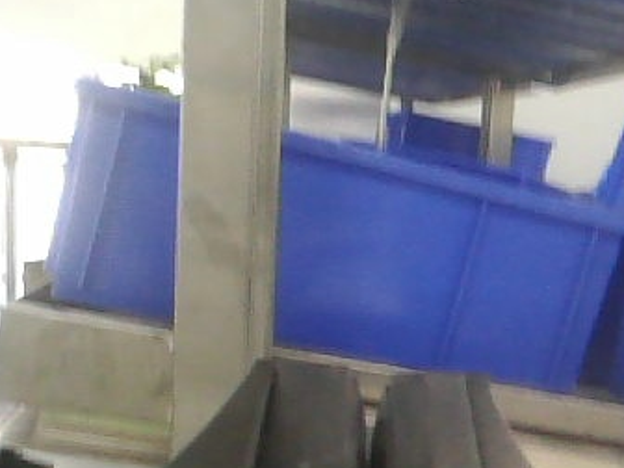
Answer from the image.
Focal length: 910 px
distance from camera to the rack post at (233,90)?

~58.1cm.

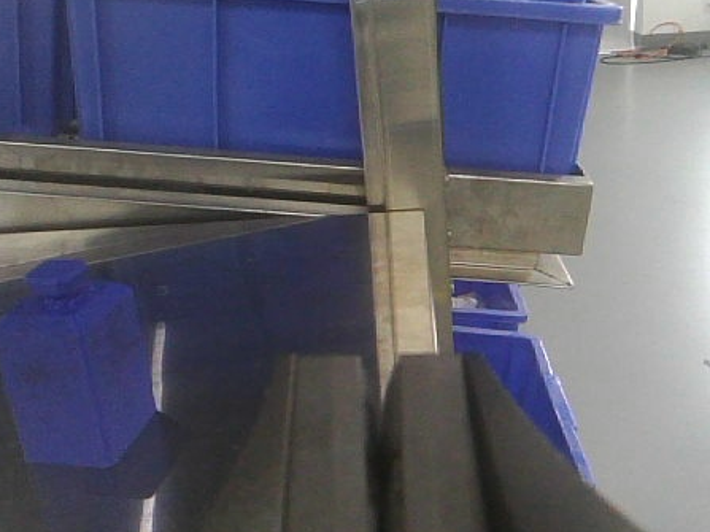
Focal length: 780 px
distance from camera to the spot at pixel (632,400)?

~157.2cm.

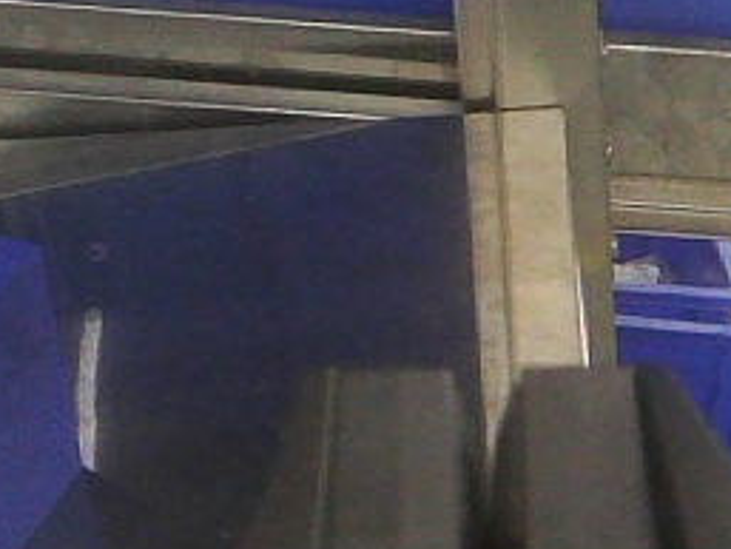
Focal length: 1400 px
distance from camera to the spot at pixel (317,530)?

~9.5cm.

